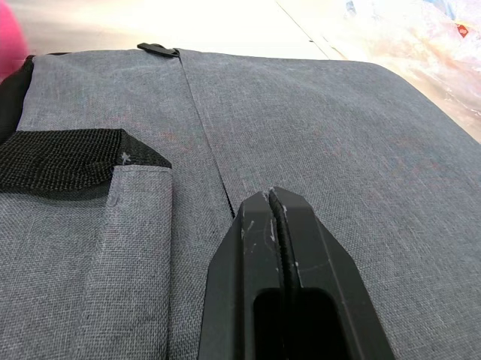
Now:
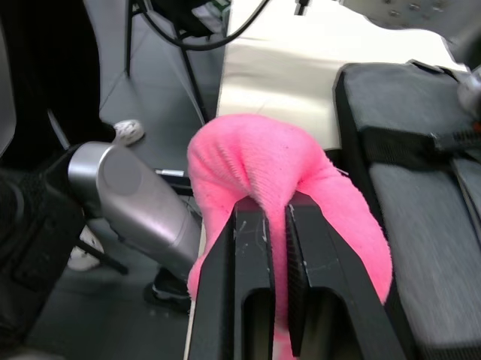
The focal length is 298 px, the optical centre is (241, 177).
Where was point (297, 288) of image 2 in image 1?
on the gripper
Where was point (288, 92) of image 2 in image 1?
out of view
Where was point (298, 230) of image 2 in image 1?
on the gripper
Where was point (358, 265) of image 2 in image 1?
on the gripper
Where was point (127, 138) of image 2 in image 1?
out of view
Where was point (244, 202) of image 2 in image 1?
on the gripper
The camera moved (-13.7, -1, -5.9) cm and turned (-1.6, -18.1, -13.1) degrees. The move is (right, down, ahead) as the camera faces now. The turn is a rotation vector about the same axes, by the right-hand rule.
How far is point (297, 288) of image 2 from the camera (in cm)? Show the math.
Same point in image 1: it moves with the camera, so can't triangulate
Depth by eye ≈ 6.4 cm
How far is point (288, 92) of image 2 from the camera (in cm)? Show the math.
Same point in image 1: out of view, so can't triangulate
Depth by eye ≈ 28.7 cm
